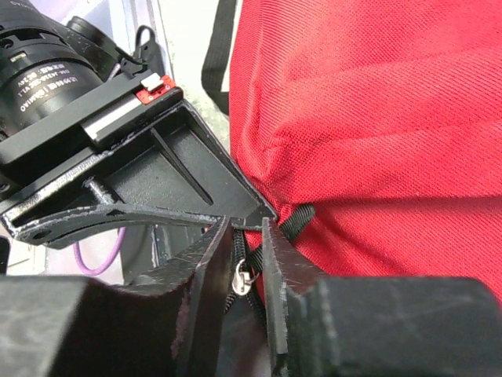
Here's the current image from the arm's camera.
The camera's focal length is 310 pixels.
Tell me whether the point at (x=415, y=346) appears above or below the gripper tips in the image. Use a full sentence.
The point at (x=415, y=346) appears below the gripper tips in the image.
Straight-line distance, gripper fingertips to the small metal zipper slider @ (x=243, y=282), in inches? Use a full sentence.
The straight-line distance between the gripper tips and the small metal zipper slider @ (x=243, y=282) is 1.2 in.
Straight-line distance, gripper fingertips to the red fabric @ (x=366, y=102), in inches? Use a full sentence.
The straight-line distance between the gripper tips and the red fabric @ (x=366, y=102) is 3.0 in.
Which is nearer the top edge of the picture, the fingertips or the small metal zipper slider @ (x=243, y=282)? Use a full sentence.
The fingertips are nearer the top of the picture than the small metal zipper slider @ (x=243, y=282).
